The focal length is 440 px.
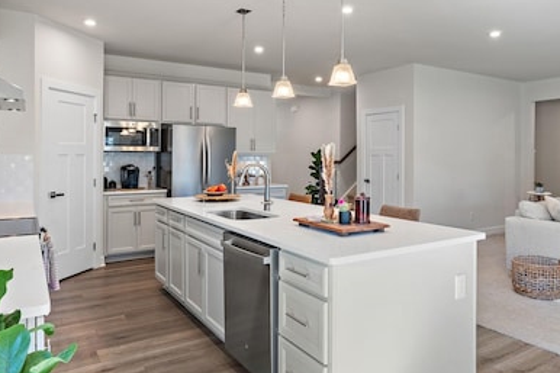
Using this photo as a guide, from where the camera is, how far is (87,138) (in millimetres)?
4982

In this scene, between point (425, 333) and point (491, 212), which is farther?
point (491, 212)

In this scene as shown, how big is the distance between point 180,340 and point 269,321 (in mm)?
1133

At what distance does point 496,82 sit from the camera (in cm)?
708

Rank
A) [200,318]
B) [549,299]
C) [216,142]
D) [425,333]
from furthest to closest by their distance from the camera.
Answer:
[216,142] → [549,299] → [200,318] → [425,333]

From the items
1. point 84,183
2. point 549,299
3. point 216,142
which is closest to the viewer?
point 549,299

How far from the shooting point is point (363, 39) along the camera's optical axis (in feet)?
16.0

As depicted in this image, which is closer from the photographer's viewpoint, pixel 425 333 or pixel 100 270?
pixel 425 333

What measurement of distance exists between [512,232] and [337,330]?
3435 millimetres

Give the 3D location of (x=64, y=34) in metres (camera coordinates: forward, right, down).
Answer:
(4.53, -2.20, -1.57)

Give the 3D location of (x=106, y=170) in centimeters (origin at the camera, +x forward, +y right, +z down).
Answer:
(589, -226, -22)

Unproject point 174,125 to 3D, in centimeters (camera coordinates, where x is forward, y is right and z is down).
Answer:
(572, -135, -79)

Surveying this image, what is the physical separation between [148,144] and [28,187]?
6.24 feet

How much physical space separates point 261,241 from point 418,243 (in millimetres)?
824

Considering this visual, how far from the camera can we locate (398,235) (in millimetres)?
2373

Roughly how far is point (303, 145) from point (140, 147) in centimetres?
413

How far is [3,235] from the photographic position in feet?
7.98

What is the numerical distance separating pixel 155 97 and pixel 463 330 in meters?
4.75

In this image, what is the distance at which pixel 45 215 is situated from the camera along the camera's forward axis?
14.6 ft

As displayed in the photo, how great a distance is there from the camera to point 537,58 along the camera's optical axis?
5.64 metres

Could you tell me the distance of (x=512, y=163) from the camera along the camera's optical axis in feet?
24.4

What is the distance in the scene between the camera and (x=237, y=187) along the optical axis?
250 inches

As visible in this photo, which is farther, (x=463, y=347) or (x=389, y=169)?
(x=389, y=169)
